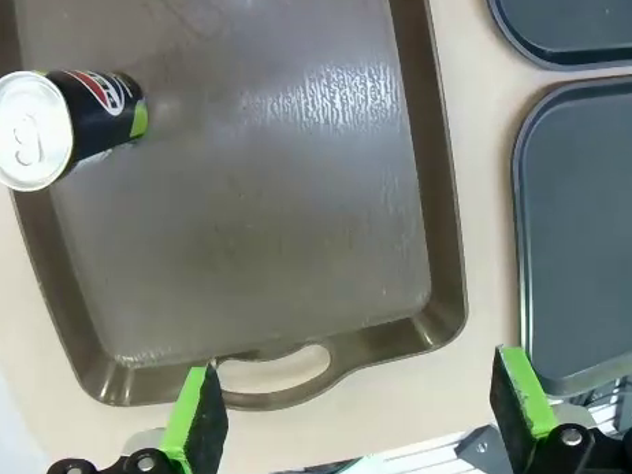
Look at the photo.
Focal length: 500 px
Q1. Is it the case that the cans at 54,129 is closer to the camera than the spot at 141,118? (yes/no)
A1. yes

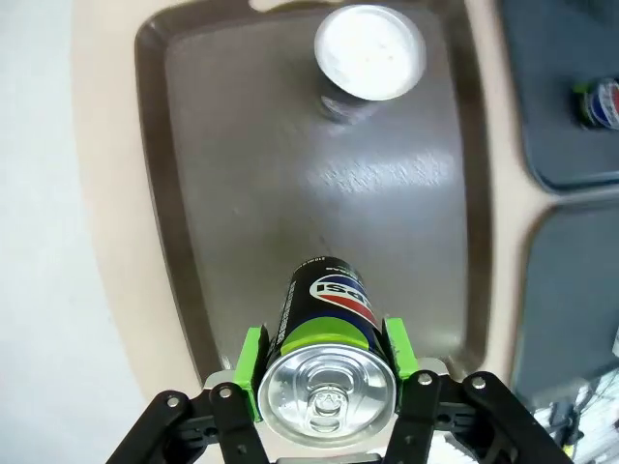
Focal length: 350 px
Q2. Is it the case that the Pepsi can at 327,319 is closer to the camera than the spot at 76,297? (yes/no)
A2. yes

